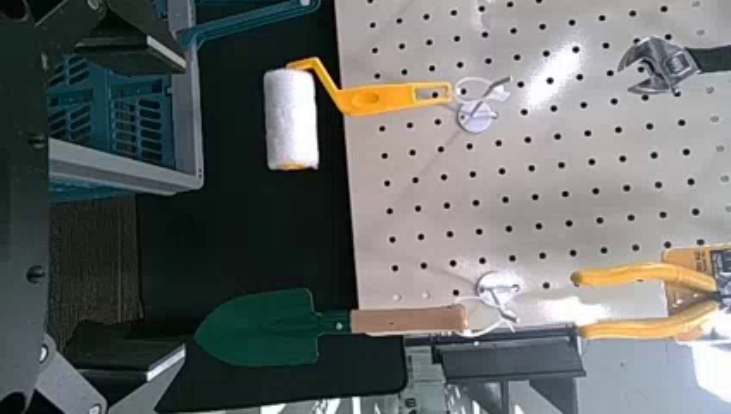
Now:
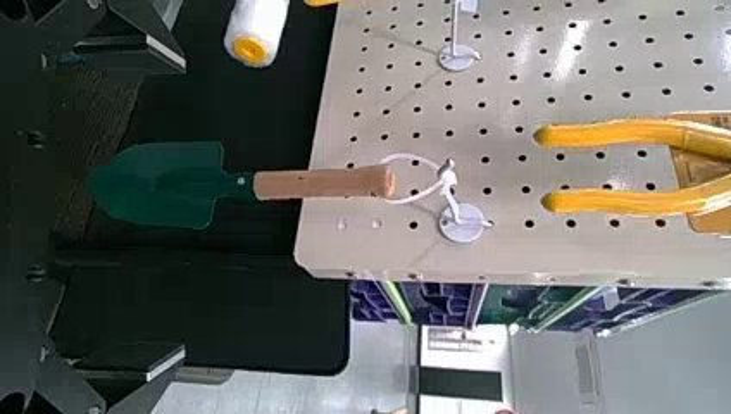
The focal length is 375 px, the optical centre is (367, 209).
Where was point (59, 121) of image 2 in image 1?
[83, 219]
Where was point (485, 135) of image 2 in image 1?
[507, 204]
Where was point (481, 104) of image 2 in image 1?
[501, 170]
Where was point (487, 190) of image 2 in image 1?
[512, 258]
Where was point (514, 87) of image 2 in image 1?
[529, 150]
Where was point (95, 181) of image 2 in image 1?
[204, 336]
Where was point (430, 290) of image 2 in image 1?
hidden
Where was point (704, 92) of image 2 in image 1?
[682, 156]
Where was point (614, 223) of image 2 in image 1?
hidden
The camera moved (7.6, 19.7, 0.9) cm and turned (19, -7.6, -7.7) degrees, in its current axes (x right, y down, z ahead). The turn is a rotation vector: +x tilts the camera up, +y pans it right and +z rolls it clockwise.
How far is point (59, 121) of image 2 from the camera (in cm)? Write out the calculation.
Same point in image 1: (83, 219)
Lens distortion: small
Corrected for the turn = (83, 219) rotated by (-19, 7.6, 7.7) degrees = (137, 308)
Shift in y = 308 − 121 = 187 px
Pixels from centre = 308 − 209 = 99 px
Depth = (focal length × move down − pixels from centre × move ahead) / shift = (375 × 19.7 − 99 × 0.9) / 187 = (7387.5 − 89.1) / 187 = 7298.4 / 187 = 39.0 cm
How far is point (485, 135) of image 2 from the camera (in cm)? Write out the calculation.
Same point in image 1: (507, 204)
Lens distortion: small
Corrected for the turn = (507, 204) rotated by (-19, 7.6, 7.7) degrees = (569, 362)
Shift in y = 362 − 135 = 227 px
Pixels from centre = 362 − 209 = 153 px
Depth = (focal length × move down − pixels from centre × move ahead) / shift = (375 × 19.7 − 153 × 0.9) / 227 = (7387.5 − 137.7) / 227 = 7249.8 / 227 = 31.9 cm
